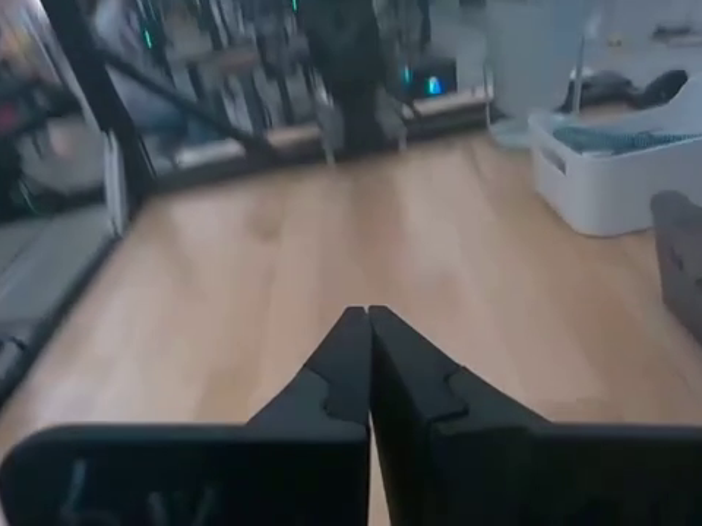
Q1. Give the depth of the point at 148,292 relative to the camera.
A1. 19.8in

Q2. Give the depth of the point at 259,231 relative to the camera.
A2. 22.7in

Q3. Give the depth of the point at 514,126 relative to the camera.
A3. 25.2in

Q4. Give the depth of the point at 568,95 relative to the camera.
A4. 24.2in

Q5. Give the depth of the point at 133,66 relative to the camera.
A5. 25.4in

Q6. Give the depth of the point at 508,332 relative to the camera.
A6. 14.7in

